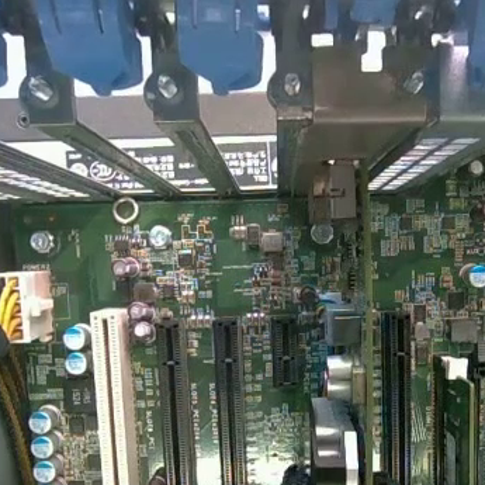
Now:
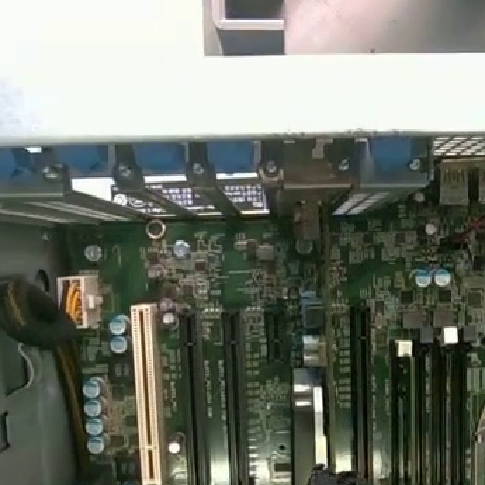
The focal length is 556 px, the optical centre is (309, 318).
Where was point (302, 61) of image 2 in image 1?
out of view
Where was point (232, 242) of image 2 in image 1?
[227, 228]
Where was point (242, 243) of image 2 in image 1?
[240, 229]
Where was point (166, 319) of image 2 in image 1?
[139, 330]
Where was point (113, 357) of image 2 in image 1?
[69, 380]
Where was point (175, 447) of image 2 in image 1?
out of view
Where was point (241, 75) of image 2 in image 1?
out of view
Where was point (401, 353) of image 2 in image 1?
[452, 375]
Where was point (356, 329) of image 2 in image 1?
[391, 342]
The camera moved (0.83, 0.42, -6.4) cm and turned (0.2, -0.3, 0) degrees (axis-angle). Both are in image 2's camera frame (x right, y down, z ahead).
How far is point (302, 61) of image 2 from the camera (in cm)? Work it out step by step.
Same point in image 1: out of view, so can't triangulate
Depth ≈ 11.3 cm
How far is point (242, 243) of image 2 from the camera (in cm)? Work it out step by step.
Same point in image 1: (240, 229)
Lens distortion: small
Without the rotation = (240, 229) rotated by (-0.2, 0.3, 0) degrees = (243, 231)
Disparity in y = 231 - 243 = -12 px
Pixels from centre = 231 - 318 = -87 px
Depth = (focal length × move down - pixels from centre × move ahead) / disparity = (556 × 0.42 - (-87) × (-6.4)) / (-12) = (233.52 - 556.8) / (-12) = -323.28 / (-12) = 26.9 cm
